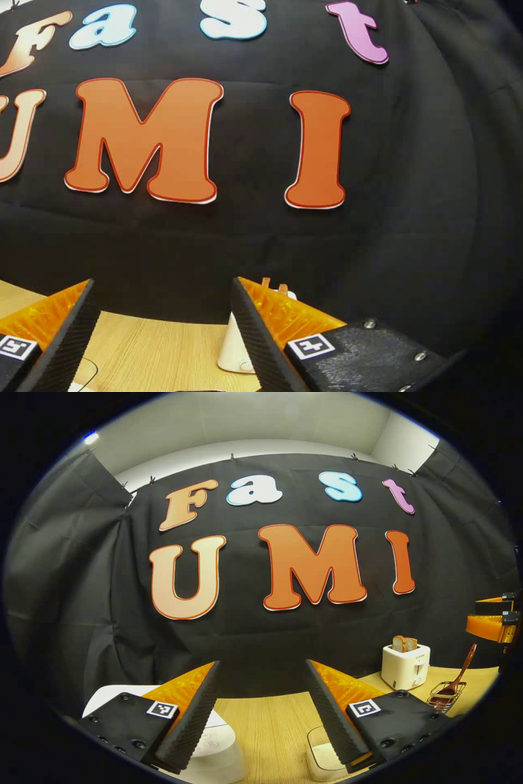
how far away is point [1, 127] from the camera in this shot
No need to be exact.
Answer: 0.43 metres, roughly.
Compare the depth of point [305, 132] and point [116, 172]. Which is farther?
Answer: Point [305, 132] is deeper.
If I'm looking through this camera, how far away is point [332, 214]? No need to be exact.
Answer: Depth: 0.60 metres.
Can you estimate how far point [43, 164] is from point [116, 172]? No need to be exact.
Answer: Estimated: 0.21 metres.
